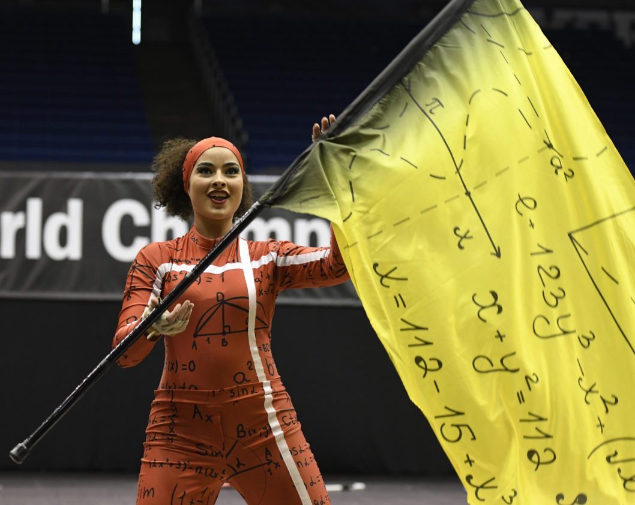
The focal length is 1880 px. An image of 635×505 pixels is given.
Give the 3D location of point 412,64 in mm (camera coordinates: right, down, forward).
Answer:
(272, -542, 5410)

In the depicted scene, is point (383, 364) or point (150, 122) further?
point (150, 122)

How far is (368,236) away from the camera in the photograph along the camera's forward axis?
17.4 ft

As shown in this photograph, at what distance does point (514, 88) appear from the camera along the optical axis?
216 inches

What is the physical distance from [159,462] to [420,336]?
0.90 m

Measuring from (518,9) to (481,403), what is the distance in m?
1.28

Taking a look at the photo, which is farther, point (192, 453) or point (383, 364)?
point (383, 364)

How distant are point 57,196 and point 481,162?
31.7 ft

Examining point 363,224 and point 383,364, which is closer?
point 363,224

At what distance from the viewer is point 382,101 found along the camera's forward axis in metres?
5.38

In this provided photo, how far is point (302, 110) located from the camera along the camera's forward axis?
26125mm

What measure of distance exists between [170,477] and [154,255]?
80 centimetres

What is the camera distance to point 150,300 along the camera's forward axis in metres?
5.24

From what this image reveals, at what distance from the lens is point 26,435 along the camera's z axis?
49.5 ft

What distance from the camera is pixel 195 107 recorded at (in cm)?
2759

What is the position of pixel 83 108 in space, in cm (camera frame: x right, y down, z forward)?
(-312, -191, 2502)

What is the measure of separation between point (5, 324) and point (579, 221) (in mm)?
10397

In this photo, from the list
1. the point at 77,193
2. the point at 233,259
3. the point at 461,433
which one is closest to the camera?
the point at 461,433

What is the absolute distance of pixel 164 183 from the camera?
659 centimetres

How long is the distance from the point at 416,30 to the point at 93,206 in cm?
1573

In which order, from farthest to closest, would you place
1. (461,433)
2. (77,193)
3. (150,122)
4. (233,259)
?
(150,122) > (77,193) > (233,259) > (461,433)

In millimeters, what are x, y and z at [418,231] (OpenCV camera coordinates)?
(281, -58, 5258)

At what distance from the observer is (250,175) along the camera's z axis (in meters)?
15.1
